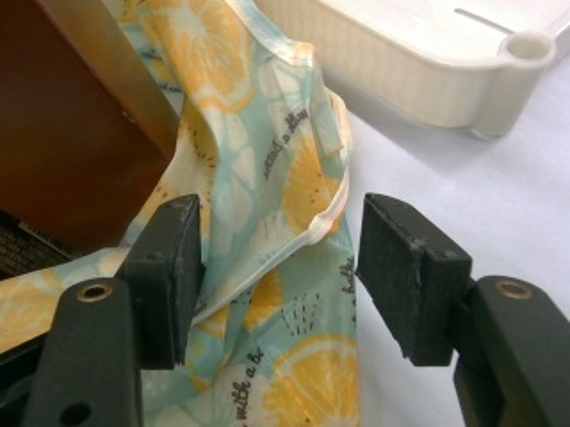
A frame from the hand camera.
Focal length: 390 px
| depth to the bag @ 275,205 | 12.7 centimetres |
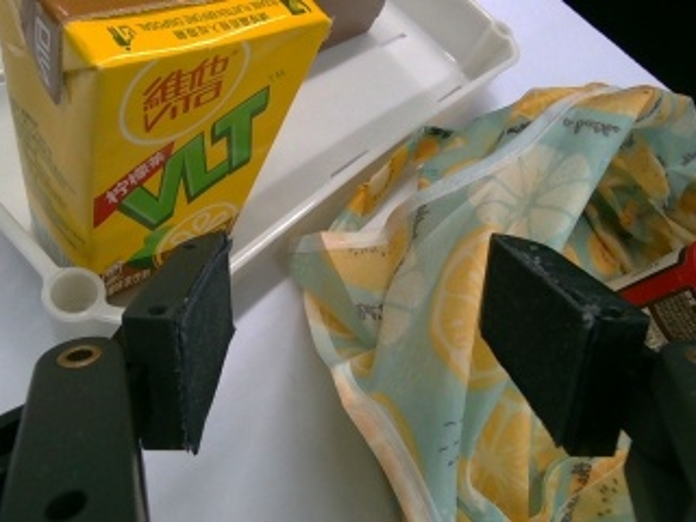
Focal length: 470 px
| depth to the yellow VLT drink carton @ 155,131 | 11.0 centimetres |
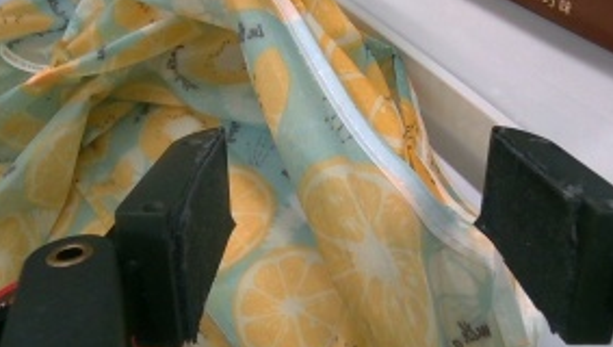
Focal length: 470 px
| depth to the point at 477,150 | 19.8 centimetres |
